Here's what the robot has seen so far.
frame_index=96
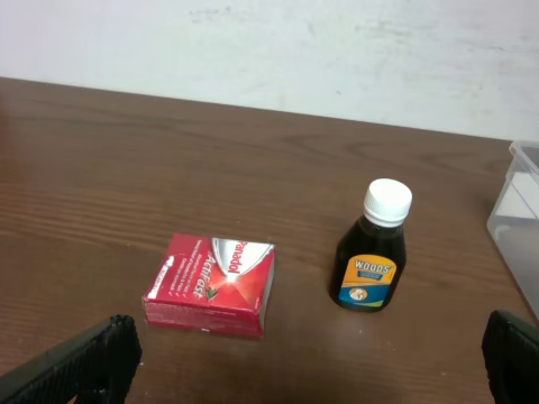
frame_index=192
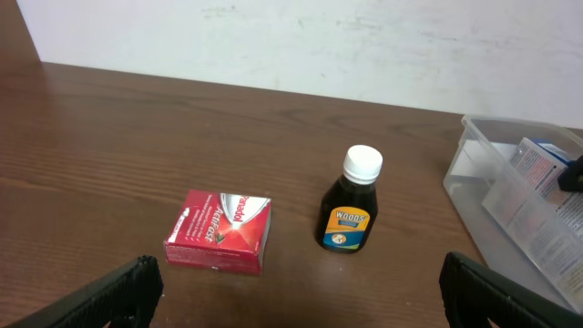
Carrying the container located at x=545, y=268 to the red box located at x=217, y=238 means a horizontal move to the left in the frame.
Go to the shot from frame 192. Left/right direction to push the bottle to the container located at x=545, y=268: right.
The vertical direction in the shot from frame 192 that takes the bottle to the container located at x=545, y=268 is down.
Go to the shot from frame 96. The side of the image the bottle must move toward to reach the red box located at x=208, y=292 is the left.
